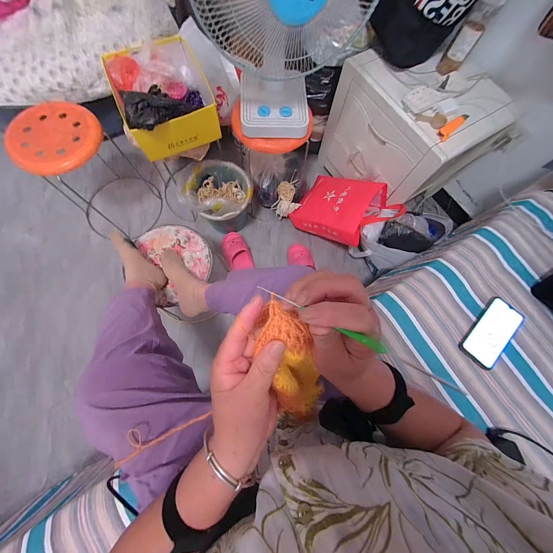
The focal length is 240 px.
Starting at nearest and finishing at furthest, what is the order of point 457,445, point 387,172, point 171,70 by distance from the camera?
point 457,445 → point 171,70 → point 387,172

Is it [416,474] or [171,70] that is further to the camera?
[171,70]

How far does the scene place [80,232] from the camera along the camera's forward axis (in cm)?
113.0

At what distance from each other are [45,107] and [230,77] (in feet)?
2.085

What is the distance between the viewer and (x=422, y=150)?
78.3cm

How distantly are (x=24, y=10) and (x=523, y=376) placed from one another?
7.279 ft

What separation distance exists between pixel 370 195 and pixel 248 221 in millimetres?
576

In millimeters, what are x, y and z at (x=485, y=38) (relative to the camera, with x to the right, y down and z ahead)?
(784, -890, 891)

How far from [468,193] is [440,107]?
21.51 inches

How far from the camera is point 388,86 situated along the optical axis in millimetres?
811

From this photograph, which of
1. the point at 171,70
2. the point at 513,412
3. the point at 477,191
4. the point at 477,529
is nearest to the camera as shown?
the point at 477,529

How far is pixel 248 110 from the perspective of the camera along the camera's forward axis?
30.43 inches

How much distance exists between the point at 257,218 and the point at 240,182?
23.9 centimetres

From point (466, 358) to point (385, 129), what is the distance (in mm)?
790

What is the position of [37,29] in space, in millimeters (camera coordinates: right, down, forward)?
(-1028, -1064, 1023)

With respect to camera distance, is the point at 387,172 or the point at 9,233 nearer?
the point at 387,172

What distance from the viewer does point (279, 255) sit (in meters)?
1.119

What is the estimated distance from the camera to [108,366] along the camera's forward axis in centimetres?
42.8

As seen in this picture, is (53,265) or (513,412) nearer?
(513,412)

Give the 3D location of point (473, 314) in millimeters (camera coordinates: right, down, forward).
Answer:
(474, 92, 572)

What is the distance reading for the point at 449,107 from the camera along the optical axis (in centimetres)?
78.2

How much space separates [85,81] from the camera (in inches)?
39.97

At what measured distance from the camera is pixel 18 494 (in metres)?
0.917
